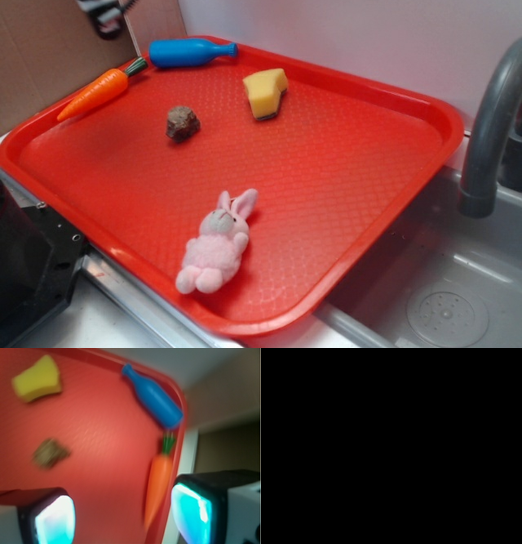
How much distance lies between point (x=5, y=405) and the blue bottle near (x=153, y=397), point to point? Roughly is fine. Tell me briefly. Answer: The distance is about 21 cm.
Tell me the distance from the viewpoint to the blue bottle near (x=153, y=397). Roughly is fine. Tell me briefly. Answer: The camera is 19 cm from the blue bottle near (x=153, y=397).
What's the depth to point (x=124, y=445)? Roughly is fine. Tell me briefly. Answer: Its depth is about 21 cm.
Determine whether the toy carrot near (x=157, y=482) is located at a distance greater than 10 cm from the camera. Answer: Yes
